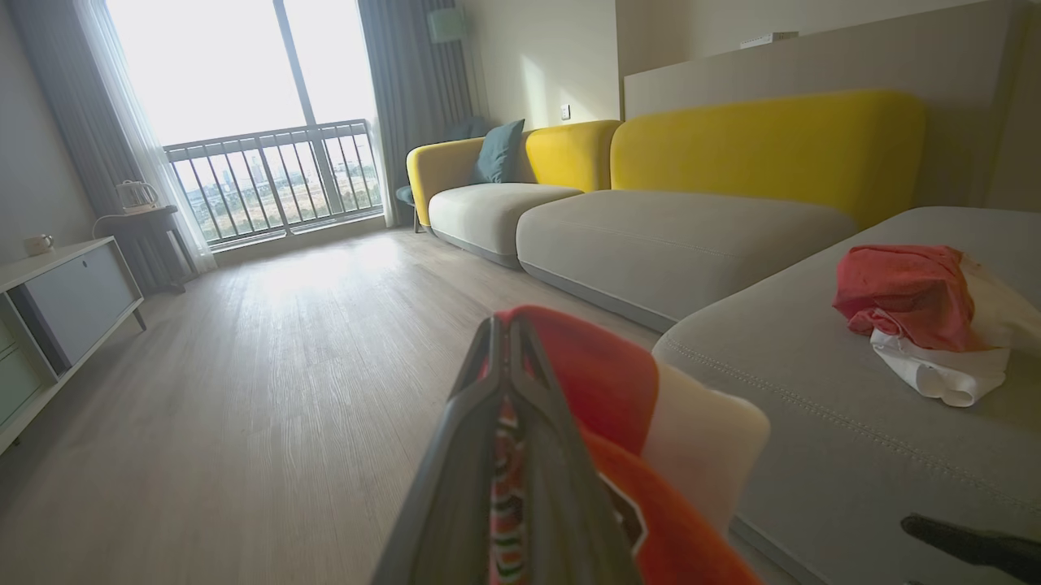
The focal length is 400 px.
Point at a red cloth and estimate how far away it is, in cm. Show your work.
Pixel: (901, 297)
Opposite edges: (910, 339), (913, 245)
Size in the image = √((913 - 910)² + (339 - 245)²) = 94 px
Real size ≈ 10.7 cm
Depth = focal length × real size / size in the image = 400 × 10.7 / 94 = 45.5 cm
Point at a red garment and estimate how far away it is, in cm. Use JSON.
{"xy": [605, 368], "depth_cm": 10.3}
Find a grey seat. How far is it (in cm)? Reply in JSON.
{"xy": [876, 456], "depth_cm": 40.8}
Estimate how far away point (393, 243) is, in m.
2.98
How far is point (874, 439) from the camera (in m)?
0.41
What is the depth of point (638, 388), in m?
0.10
